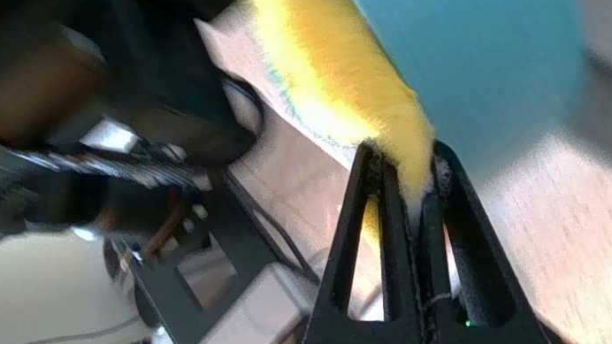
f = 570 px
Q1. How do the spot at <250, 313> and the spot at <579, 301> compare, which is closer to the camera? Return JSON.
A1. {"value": "spot at <579, 301>"}

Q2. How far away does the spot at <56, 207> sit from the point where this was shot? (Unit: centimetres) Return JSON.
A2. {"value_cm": 48.6}

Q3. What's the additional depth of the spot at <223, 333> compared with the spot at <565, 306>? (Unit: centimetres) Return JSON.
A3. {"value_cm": 21.6}

